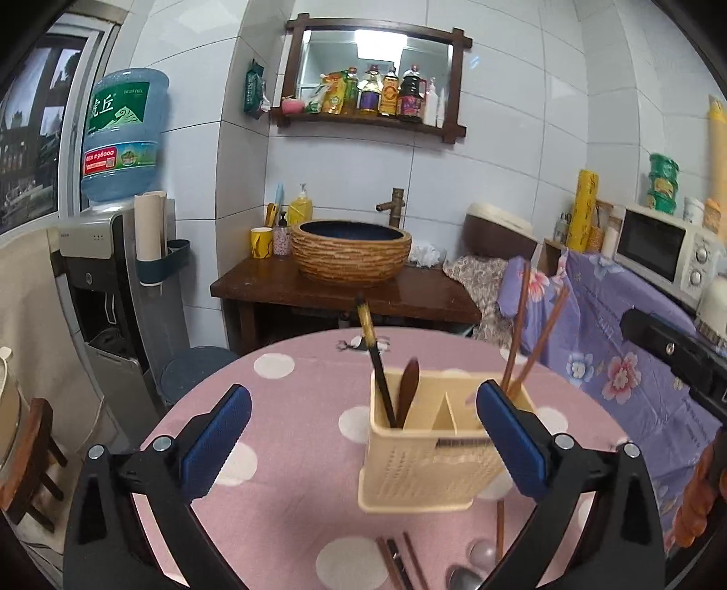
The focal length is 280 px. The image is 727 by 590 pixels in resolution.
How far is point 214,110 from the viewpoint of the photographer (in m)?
0.565

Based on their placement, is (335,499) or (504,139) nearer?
(335,499)

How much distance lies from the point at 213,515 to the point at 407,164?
3.834ft

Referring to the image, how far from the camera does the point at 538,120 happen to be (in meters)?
0.861

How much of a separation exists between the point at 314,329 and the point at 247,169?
65.7 cm

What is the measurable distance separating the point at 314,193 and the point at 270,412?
92.4 cm

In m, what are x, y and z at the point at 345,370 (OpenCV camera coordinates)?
(-0.032, 0.112, 0.467)

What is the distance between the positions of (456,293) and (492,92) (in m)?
0.904

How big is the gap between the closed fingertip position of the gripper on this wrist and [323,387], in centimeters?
31.3

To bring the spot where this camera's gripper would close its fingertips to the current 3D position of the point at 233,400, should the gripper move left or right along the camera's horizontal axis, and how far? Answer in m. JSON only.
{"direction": "left", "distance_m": 0.049}

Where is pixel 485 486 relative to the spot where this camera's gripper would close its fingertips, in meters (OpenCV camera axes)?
(0.124, 0.151, 0.089)

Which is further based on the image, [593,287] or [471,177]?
[471,177]

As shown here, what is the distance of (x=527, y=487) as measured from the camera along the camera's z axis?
0.197ft

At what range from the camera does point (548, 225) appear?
1.071m

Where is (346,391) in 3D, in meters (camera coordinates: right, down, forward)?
(-0.027, 0.136, 0.420)

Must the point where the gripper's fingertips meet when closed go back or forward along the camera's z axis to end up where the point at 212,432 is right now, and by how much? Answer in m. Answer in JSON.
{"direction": "back", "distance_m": 0.057}

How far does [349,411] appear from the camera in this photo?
0.380 m

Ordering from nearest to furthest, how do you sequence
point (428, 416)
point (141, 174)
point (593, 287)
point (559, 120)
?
point (428, 416) → point (141, 174) → point (593, 287) → point (559, 120)

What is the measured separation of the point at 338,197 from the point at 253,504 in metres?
1.058

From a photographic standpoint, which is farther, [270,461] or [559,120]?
[559,120]

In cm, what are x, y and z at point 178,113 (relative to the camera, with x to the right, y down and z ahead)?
(-56.3, -58.3, 55.2)

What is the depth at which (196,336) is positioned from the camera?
34.58 inches

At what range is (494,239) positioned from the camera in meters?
0.886

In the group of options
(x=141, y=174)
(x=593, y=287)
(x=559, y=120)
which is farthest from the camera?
(x=559, y=120)

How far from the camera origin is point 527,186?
1004 millimetres

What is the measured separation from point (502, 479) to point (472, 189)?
107.1 centimetres

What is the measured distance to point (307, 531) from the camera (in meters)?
0.209
